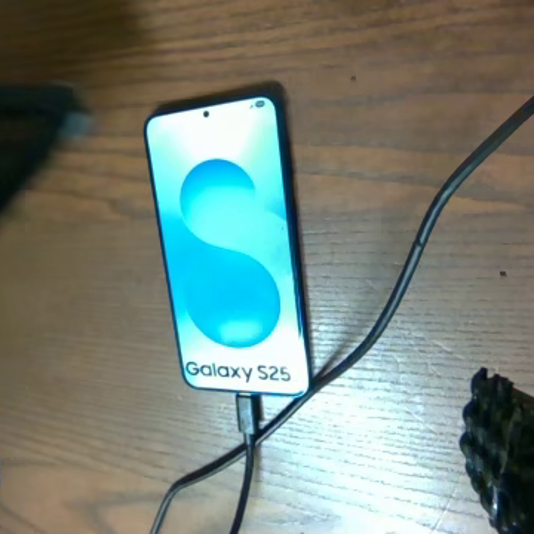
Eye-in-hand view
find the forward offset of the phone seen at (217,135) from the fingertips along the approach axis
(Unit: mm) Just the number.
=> 175
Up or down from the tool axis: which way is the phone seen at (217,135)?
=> up
